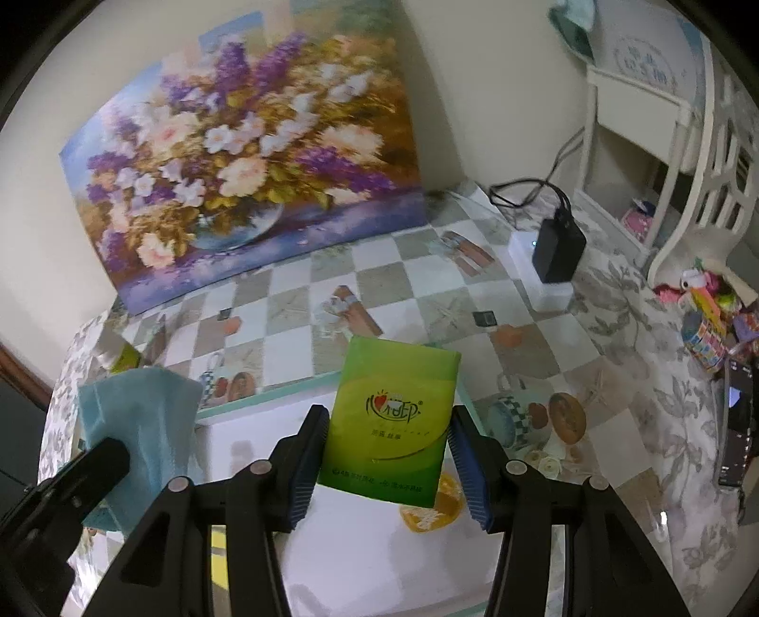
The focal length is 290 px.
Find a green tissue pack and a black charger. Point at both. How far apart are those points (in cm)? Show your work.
Green tissue pack: pixel (391, 422), depth ≈ 10.3 cm
Black charger: pixel (558, 247), depth ≈ 24.0 cm
Difference across the image ≈ 20.5 cm
Depth difference = 24.0 − 10.3 = 13.7 cm
Total distance = √(difference across the image² + depth difference²) = √(20.5² + 13.7²) = 24.7 cm
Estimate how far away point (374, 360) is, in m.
0.113
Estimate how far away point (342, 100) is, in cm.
28.4
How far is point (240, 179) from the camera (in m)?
0.330
